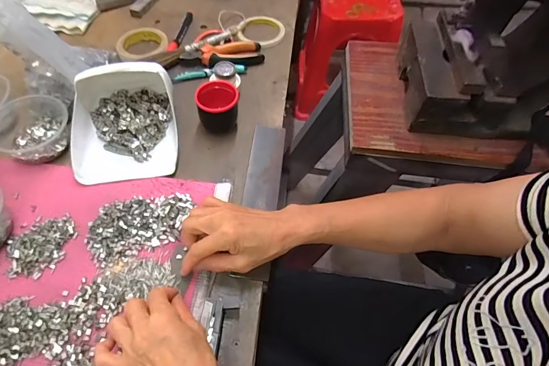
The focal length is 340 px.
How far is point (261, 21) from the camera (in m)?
0.68
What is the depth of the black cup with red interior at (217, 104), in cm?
53.3
